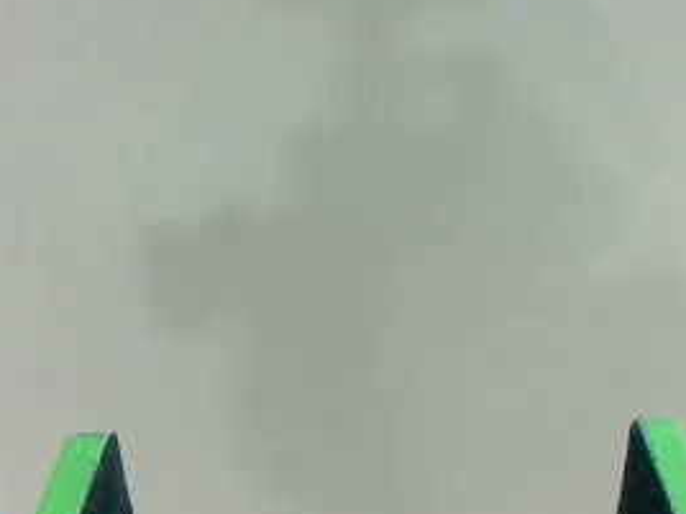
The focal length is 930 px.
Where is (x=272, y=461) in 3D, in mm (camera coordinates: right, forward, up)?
(-27, 356, -80)

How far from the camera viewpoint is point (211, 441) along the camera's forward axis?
35.1cm

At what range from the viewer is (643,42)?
33.9cm

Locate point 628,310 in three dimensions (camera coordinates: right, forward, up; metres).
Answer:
(0.114, 0.360, -0.023)

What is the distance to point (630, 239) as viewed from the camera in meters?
0.35

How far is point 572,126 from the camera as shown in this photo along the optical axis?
1.122 ft

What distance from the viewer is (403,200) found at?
0.34m

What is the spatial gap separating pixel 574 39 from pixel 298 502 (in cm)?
20.9

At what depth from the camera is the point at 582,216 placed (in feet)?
1.15

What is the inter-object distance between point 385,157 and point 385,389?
0.09 metres

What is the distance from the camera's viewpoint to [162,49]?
1.050 feet

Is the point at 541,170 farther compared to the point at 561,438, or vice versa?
the point at 561,438

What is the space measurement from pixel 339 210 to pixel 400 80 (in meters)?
0.05

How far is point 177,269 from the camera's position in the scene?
1.104 feet

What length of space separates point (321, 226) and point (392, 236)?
27 mm

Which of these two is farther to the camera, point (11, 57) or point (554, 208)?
point (554, 208)

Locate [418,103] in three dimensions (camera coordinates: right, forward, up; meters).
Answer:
(0.027, 0.334, 0.056)

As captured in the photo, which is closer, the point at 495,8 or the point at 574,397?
the point at 495,8

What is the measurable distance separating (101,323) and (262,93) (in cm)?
10.4

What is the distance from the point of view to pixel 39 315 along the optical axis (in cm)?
33.4

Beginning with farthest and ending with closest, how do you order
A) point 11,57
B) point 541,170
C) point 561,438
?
point 561,438
point 541,170
point 11,57

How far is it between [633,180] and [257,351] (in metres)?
0.16

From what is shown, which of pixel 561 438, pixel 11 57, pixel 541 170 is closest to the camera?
pixel 11 57
